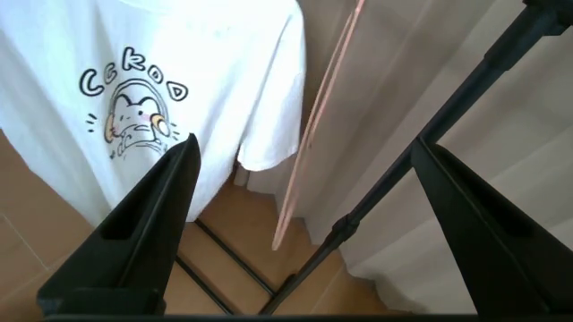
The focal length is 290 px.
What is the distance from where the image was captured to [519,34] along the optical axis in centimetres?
26.6

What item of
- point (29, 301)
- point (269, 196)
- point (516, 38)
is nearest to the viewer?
point (516, 38)

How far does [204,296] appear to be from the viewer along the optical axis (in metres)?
1.076

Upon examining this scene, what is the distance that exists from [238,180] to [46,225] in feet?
2.566

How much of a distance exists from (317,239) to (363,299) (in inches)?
12.44

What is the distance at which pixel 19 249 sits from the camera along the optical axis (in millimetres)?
1045

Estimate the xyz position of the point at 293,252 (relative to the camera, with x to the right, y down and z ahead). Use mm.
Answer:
(39, 395, 1242)

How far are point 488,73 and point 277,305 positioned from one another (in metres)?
0.990

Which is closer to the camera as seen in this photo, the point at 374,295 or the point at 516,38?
the point at 516,38

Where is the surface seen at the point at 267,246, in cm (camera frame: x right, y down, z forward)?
(-7.2, 36.4, 122.8)

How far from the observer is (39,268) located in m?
1.023

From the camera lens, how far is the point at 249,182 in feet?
4.525

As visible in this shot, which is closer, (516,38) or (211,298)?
(516,38)

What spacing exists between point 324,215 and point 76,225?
1.005 m

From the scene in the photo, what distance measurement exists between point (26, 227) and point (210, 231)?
69.6cm

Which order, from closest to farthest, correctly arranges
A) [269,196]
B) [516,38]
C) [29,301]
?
1. [516,38]
2. [29,301]
3. [269,196]

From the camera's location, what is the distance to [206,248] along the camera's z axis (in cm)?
117.4

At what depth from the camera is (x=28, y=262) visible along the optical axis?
1026mm

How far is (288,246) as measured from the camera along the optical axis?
4.113 ft

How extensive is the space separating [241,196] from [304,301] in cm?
53.2

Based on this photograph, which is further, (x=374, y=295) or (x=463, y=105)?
(x=374, y=295)

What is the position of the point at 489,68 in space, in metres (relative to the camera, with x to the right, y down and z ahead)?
(0.215, -0.097, 0.297)

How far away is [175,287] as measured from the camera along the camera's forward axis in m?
1.065
